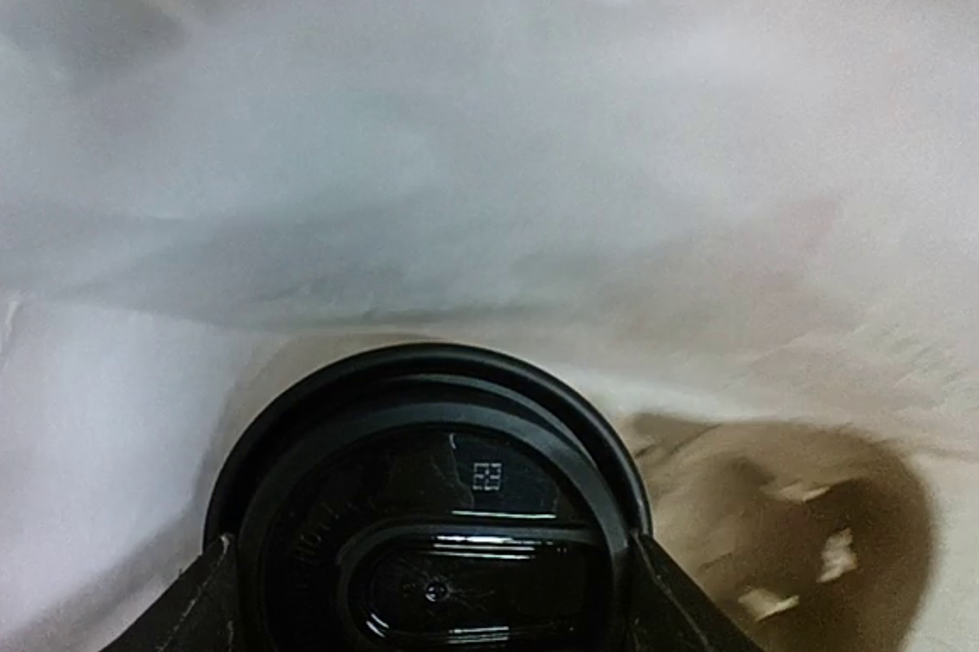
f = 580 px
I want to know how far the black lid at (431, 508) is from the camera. 90 mm
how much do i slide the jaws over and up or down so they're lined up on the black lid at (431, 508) left 1 mm, up 14 mm
